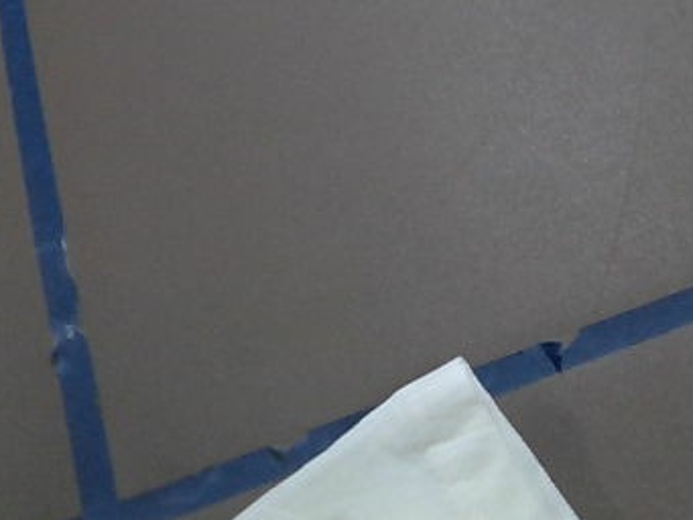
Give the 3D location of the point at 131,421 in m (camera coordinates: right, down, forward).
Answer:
(-0.059, 0.045, 0.268)

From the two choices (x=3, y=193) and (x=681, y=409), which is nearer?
(x=681, y=409)

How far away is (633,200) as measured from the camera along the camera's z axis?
270 mm

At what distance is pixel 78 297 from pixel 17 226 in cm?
3.7

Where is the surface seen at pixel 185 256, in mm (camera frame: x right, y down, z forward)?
(-48, -1, 293)

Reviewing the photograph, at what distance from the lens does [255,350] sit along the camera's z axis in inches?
10.69

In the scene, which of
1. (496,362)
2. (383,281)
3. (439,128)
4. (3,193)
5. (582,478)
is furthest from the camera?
(3,193)

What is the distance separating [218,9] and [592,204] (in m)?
0.157

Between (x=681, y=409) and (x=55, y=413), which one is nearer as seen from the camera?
(x=681, y=409)

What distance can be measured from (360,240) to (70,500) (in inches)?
4.21

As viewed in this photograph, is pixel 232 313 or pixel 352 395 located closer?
pixel 352 395

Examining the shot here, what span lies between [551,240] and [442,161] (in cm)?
4.5

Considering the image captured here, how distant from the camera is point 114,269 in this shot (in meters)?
0.296

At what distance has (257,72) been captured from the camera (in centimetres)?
32.7

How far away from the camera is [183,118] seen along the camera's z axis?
1.057 ft

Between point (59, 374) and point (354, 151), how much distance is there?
11.0 cm

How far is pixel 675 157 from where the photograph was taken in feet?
0.902

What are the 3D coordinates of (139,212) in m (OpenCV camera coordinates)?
(-0.064, -0.015, 0.306)

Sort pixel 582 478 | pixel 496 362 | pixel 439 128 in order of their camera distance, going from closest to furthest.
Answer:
pixel 582 478 → pixel 496 362 → pixel 439 128

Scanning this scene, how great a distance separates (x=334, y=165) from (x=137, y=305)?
0.073 meters

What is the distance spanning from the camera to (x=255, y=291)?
282 millimetres

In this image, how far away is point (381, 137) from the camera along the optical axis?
0.990 feet

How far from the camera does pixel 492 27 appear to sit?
1.037 ft
